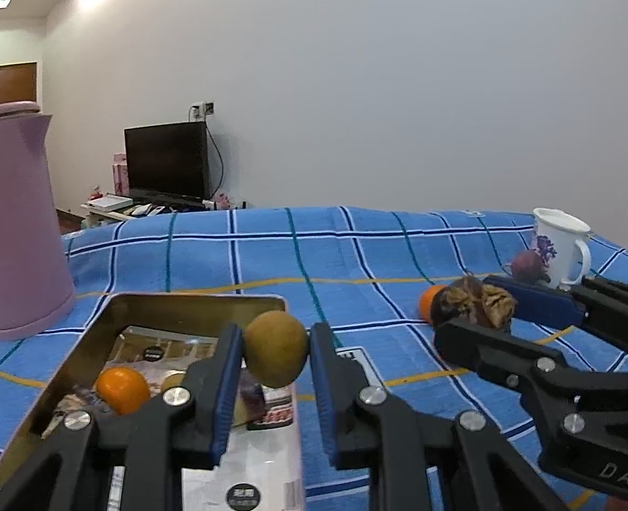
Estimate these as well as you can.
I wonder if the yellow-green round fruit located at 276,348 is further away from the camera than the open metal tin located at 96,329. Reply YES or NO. NO
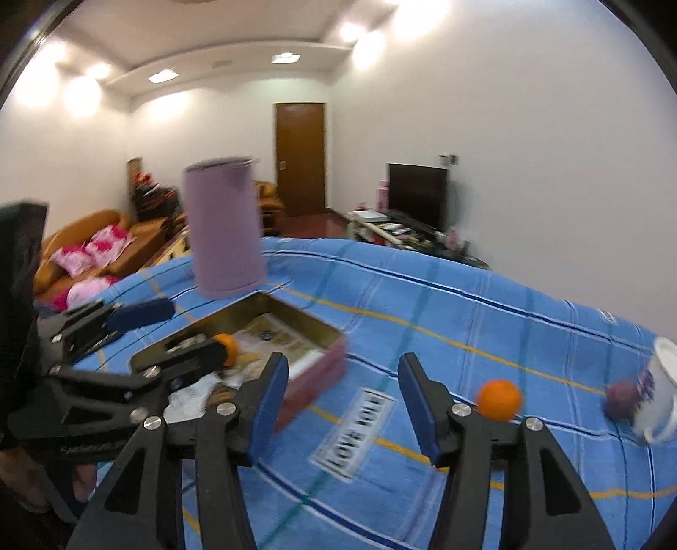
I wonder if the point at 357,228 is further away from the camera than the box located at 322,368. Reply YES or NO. YES
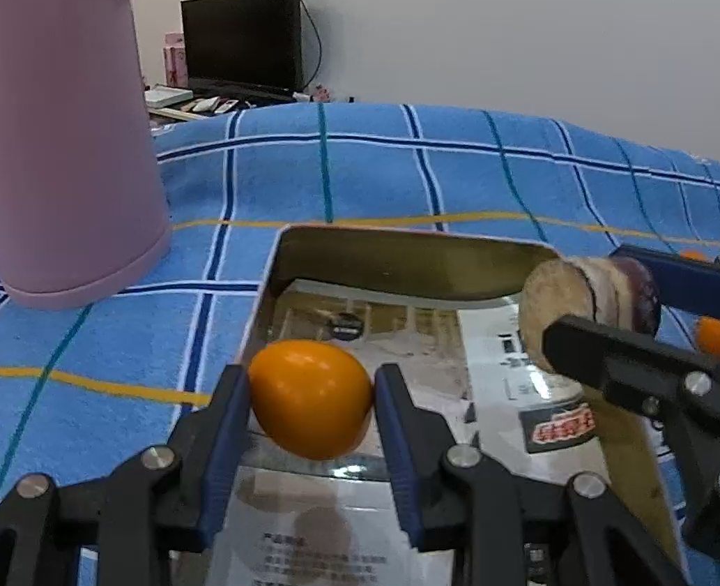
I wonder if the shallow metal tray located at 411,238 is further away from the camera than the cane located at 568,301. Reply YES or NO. YES
